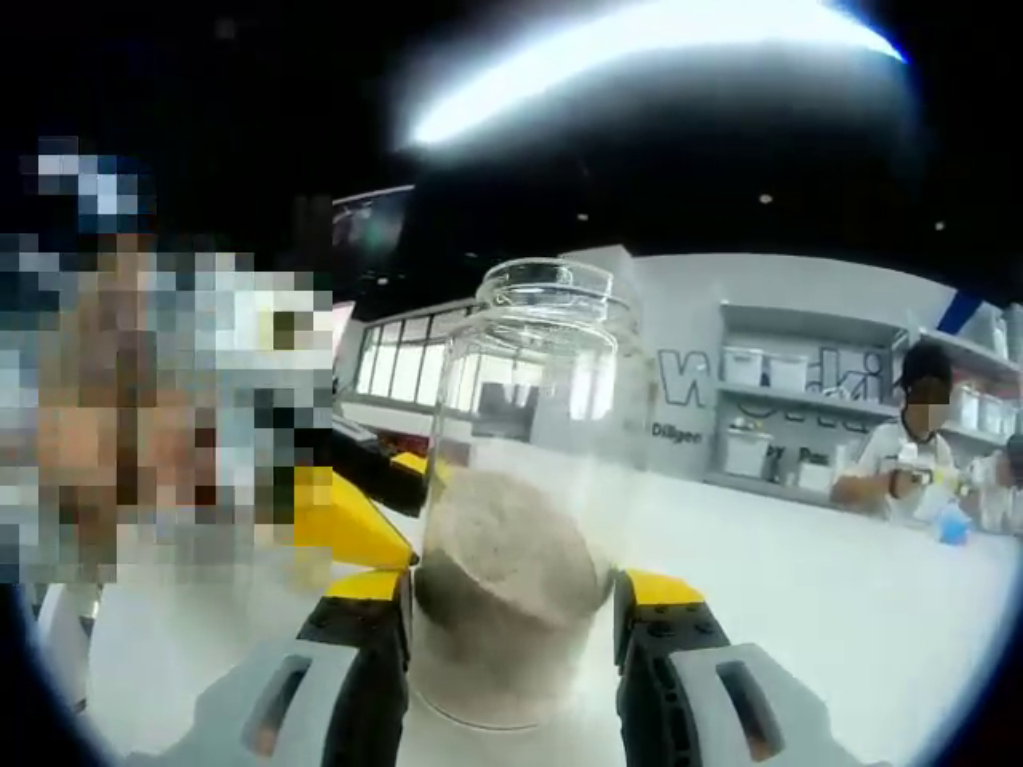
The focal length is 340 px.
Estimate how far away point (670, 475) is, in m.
2.512
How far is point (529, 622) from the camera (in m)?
0.083
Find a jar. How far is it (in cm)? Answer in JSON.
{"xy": [545, 400], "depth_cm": 8.6}
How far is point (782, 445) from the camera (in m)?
1.909
